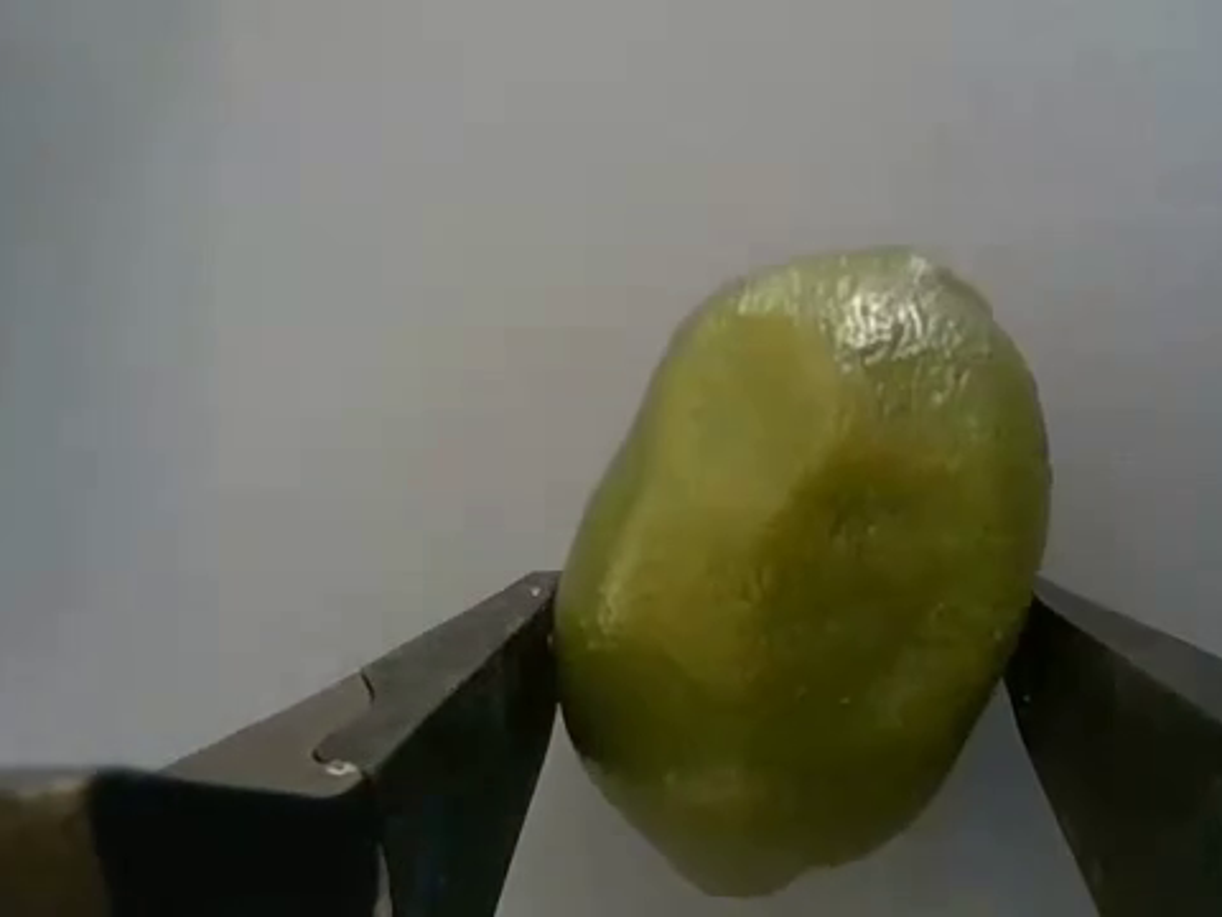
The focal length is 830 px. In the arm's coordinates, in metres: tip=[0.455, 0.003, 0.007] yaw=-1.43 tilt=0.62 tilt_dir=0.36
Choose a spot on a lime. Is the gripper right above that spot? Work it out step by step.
Lime: pixel (813, 561)
Going straight down, the gripper lands at: (791, 610)
Gap right in the image: about 0.005 m
Gap up in the image: about 0.001 m
Image right, in the arm's axes = (cos(yaw), sin(yaw)) = (cos(-1.43), sin(-1.43)) = (0.140, -0.990)
Image up, in the arm's axes = (-sin(yaw), cos(yaw)) = (0.990, 0.140)
Move = gap right * image right + gap up * image up = 0.005 * (0.140, -0.990) + 0.001 * (0.990, 0.140) = (0.002, -0.005) m
New position = tip + move = (0.455, 0.003) + (0.002, -0.005) = (0.457, -0.002) m
Length of the move = sqrt(0.002^2 + (-0.005)^2) = 0.005 m
Lined up (within 0.02 m)? 0.005 < 0.02, so yes
